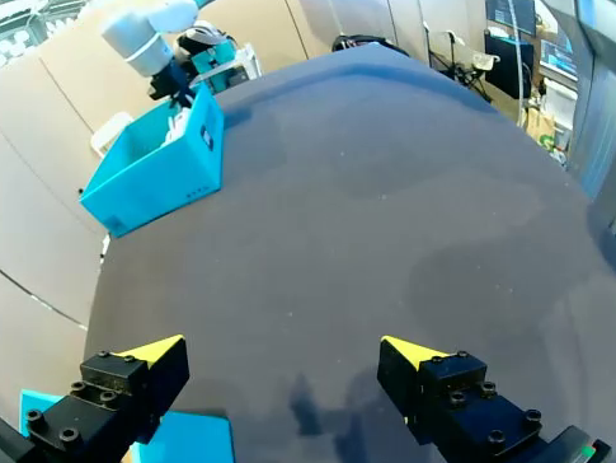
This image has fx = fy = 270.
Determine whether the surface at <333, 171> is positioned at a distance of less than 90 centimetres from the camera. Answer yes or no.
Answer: yes
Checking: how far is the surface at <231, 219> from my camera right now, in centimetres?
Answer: 44.6 centimetres
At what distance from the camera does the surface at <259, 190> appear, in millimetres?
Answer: 473 millimetres
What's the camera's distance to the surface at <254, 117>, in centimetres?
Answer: 67.5 centimetres
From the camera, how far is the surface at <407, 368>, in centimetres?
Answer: 8.4 centimetres
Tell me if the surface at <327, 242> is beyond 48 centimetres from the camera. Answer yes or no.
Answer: no
